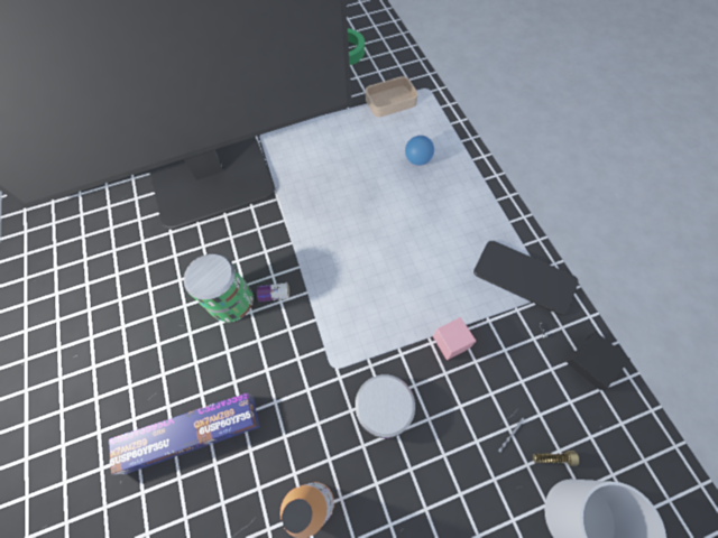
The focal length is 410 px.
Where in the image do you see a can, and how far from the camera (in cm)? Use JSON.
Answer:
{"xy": [219, 287], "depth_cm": 57.9}

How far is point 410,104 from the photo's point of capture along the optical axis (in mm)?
861

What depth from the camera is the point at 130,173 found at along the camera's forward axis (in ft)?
2.313

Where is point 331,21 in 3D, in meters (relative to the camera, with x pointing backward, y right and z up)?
(-0.611, -0.041, 0.372)

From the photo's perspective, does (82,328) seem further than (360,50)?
No

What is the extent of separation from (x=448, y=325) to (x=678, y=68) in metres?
2.170

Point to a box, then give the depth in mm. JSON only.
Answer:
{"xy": [598, 361], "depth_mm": 604}

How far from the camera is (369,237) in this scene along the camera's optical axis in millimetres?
734

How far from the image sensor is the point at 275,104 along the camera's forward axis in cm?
69.9

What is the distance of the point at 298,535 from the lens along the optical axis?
437 millimetres

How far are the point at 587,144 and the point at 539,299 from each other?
55.45 inches

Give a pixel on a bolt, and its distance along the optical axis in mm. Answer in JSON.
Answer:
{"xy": [565, 457], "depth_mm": 556}

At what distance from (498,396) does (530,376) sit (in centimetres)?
6.0

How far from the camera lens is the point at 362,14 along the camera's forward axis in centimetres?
101.9

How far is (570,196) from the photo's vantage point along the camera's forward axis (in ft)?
5.342

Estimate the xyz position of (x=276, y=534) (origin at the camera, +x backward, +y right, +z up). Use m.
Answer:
(-0.540, -0.110, -0.353)

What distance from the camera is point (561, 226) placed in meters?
1.568

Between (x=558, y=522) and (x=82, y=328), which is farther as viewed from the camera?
(x=82, y=328)

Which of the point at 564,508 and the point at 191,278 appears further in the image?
the point at 191,278

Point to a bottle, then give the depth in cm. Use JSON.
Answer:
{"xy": [306, 509], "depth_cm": 41.5}

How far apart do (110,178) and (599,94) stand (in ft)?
6.678
